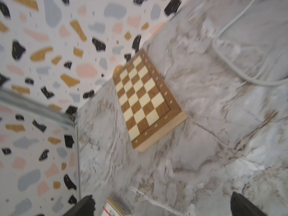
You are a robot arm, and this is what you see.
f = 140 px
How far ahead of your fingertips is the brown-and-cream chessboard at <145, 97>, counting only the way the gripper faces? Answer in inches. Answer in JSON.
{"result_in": 8.8}
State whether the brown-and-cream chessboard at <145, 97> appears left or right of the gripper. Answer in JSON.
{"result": "left"}
